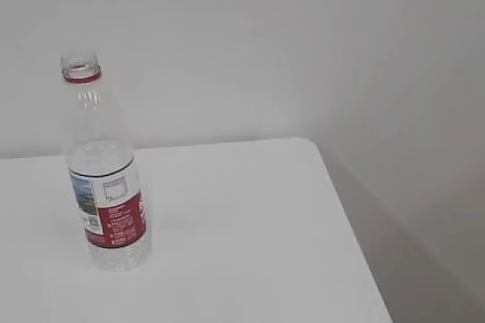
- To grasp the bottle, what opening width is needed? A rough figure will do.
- 57 mm
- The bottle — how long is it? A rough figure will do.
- 216 mm
